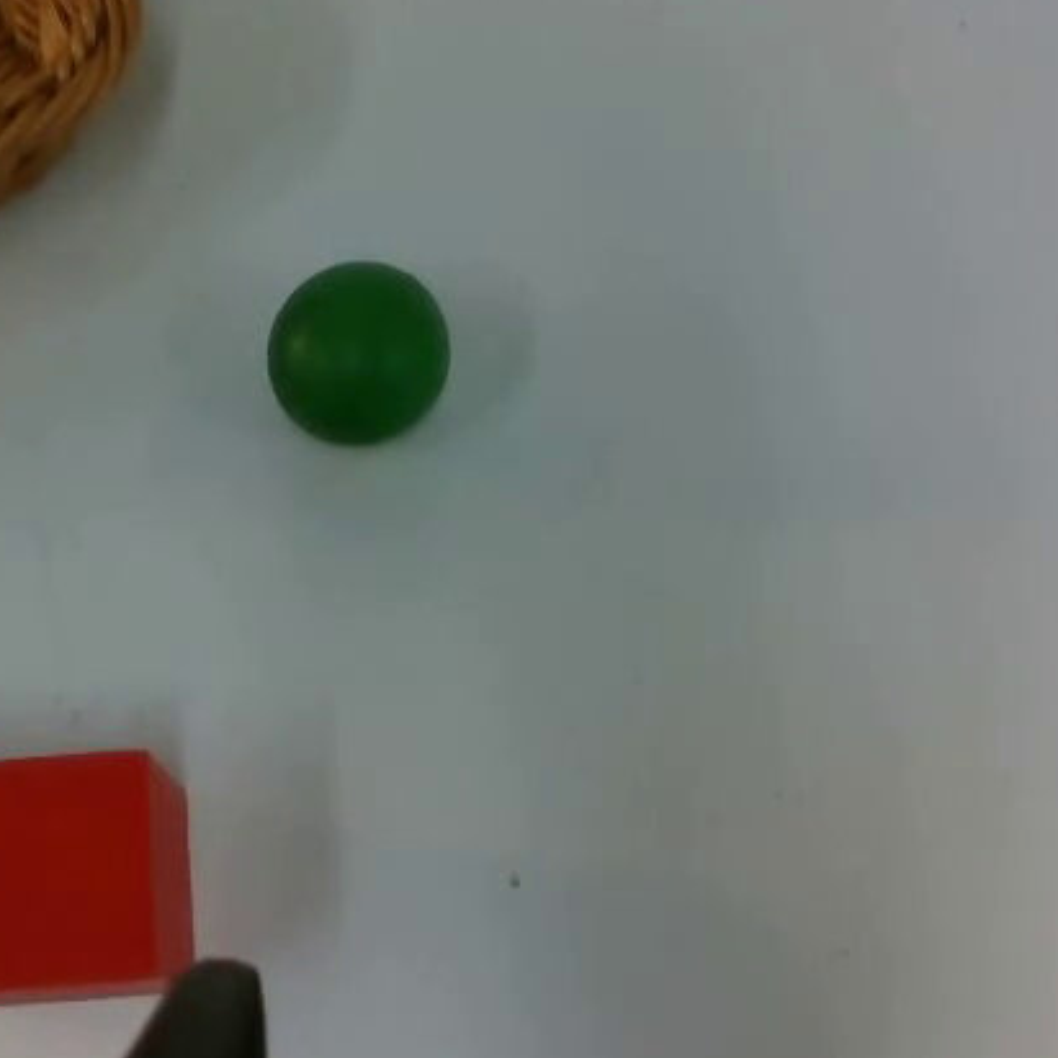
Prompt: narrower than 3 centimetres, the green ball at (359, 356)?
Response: Nope.

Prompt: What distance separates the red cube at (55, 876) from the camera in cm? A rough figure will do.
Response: 32 centimetres.

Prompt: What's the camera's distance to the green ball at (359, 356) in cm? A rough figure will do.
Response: 36 centimetres.

